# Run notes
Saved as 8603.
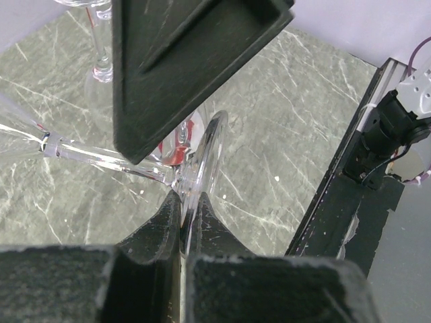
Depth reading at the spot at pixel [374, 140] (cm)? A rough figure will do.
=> 55 cm.
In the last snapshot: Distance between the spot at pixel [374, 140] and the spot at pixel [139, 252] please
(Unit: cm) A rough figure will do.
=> 58 cm.
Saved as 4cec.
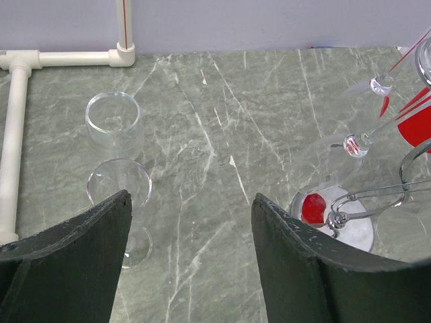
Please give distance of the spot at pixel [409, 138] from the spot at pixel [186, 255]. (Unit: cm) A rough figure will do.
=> 36 cm.
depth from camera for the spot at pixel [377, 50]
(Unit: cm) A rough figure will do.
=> 82 cm.
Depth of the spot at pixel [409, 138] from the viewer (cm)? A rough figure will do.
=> 41 cm.
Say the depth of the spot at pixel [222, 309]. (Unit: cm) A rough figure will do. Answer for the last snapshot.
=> 41 cm.
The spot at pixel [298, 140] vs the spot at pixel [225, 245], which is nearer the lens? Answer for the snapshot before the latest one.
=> The spot at pixel [225, 245].
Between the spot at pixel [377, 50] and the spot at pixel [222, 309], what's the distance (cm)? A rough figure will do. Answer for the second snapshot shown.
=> 79 cm.
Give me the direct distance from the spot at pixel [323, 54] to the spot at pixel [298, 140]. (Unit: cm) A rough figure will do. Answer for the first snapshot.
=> 28 cm.
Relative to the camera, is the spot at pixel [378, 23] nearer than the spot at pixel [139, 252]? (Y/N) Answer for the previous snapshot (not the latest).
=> N.
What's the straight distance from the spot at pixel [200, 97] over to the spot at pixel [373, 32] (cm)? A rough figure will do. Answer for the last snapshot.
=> 52 cm.
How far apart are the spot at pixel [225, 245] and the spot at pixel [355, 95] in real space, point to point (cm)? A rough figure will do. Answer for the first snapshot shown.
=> 69 cm.
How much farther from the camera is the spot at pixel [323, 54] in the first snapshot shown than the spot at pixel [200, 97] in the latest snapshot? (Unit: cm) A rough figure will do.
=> 14 cm.
